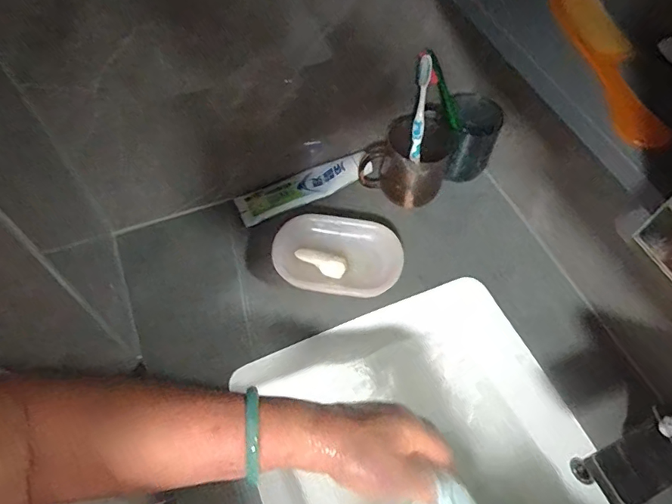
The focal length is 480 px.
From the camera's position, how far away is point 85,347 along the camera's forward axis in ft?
1.506

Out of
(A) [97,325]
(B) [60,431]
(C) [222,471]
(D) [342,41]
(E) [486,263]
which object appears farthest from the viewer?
(E) [486,263]

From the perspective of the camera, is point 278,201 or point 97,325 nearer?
point 97,325

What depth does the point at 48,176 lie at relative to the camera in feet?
1.727

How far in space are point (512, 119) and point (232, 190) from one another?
1.280 feet

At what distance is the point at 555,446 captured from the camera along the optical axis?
557 millimetres

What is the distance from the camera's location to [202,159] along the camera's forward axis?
2.059ft

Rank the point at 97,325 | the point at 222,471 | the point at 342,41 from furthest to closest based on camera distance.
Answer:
the point at 342,41
the point at 97,325
the point at 222,471

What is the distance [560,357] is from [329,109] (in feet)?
1.390

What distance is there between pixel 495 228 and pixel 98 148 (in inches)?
19.71

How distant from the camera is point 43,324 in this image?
41.2 centimetres

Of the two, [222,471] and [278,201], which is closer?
[222,471]

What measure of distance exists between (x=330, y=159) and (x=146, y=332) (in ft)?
1.123

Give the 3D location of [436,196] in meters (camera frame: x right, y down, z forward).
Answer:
(0.142, -0.078, 0.677)

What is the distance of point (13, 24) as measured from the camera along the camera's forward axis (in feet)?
1.242

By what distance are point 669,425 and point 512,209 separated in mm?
350

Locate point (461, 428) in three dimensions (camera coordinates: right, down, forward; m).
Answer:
(0.163, 0.229, 0.621)

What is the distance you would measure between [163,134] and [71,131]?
100mm

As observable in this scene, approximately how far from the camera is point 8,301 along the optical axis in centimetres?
37.6

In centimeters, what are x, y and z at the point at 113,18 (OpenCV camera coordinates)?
(-19.8, -20.8, 43.2)

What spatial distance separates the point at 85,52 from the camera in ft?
1.464

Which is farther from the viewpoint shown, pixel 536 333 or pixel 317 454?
pixel 536 333

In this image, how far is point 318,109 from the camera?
640 millimetres
